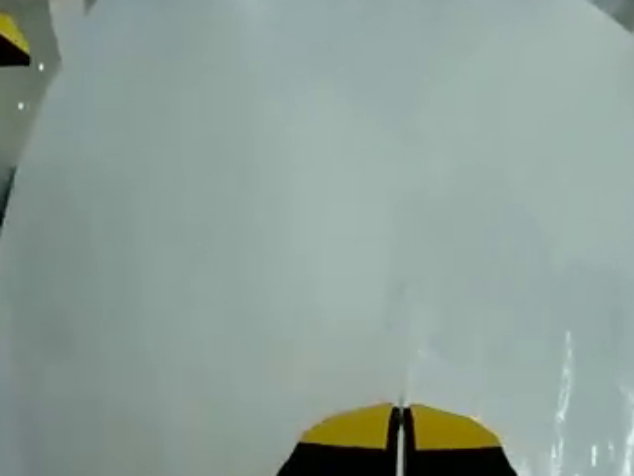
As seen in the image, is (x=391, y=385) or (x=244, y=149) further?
(x=244, y=149)

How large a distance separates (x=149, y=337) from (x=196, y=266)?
5.2 cm

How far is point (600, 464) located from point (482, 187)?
0.718 feet

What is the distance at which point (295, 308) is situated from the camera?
0.705ft

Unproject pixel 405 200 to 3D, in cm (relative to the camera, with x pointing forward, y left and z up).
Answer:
(26.3, -6.2, 2.6)

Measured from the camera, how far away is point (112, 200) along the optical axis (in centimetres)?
25.0

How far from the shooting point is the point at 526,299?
0.727ft

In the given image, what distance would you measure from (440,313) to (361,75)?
0.804ft

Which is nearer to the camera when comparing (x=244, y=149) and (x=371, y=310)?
(x=371, y=310)

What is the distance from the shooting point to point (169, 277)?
0.221 metres

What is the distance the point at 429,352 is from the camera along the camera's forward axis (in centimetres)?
20.2

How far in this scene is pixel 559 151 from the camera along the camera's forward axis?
0.312 meters

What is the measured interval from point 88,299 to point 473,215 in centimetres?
26.5

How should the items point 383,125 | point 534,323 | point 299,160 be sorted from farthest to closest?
point 383,125, point 299,160, point 534,323

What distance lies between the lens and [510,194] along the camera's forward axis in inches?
10.74

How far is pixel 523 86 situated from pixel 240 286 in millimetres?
374

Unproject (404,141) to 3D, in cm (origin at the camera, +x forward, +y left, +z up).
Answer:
(29.9, -6.9, 7.8)

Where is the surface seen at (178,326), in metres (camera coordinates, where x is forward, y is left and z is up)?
(0.205, 0.079, -0.049)

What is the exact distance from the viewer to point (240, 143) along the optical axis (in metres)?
0.285

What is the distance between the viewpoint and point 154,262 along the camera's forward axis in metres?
0.226

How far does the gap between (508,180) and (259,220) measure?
19.7 cm

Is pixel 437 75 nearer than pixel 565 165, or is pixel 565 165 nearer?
pixel 565 165

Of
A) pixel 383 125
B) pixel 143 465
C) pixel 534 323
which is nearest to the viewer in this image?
pixel 143 465
